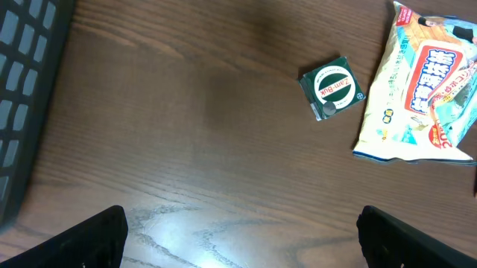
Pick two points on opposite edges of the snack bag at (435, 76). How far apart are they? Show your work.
Physical size: about 18.0 cm
Opposite edges: (413, 160), (451, 19)
Size in the image = sqrt((451 - 413)^2 + (160 - 19)^2) = 146 px
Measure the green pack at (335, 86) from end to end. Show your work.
Physical size: about 6.5 cm
Opposite edges: (309, 99), (354, 77)
Size in the image = sqrt((354 - 309)^2 + (99 - 77)^2) = 50 px
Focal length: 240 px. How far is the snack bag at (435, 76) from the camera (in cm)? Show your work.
Distance = focal length * physical size / size in the image = 240 * 18.0 / 146 = 29.6 cm
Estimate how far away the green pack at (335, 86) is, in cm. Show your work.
Distance = focal length * physical size / size in the image = 240 * 6.5 / 50 = 31.2 cm
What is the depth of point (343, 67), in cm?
30.9
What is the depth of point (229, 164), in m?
0.308
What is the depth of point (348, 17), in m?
0.341
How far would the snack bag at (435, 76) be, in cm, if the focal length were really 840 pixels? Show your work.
Distance = focal length * physical size / size in the image = 840 * 18.0 / 146 = 103.6 cm
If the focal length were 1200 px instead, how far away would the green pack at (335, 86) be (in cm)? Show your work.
Distance = focal length * physical size / size in the image = 1200 * 6.5 / 50 = 156.0 cm
